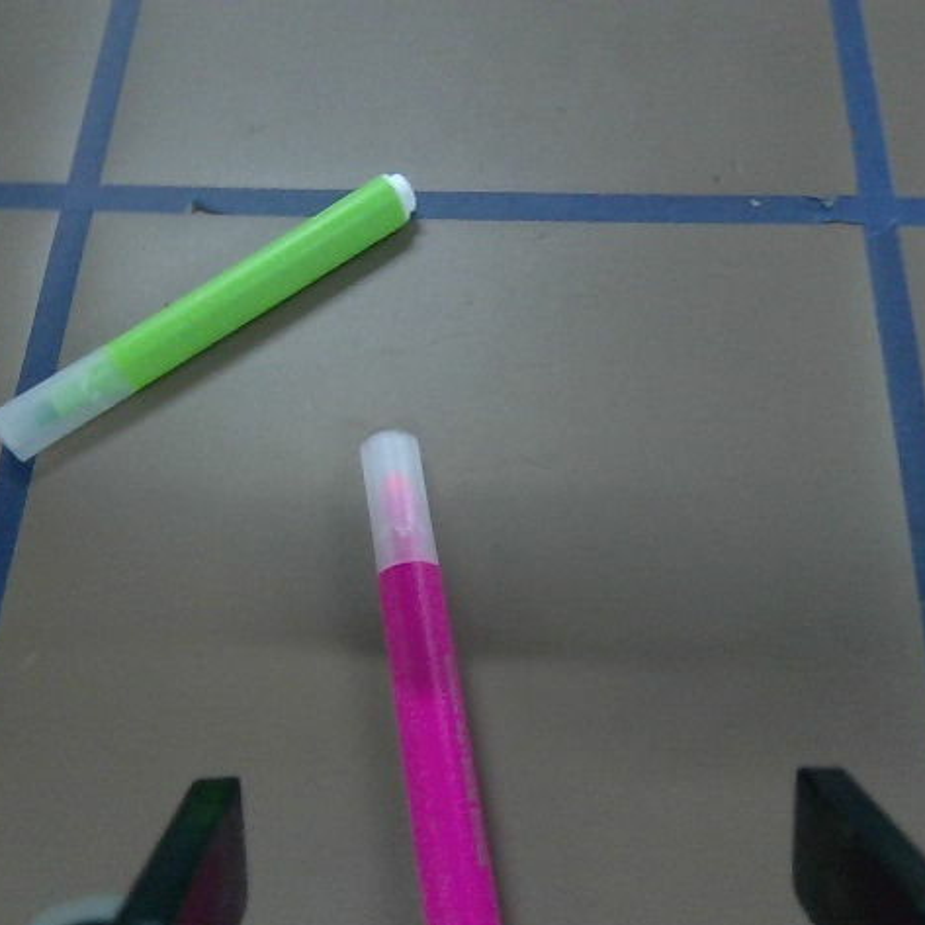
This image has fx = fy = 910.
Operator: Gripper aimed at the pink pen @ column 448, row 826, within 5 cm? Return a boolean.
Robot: True
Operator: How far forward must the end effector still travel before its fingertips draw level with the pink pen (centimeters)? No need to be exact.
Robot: 4 cm
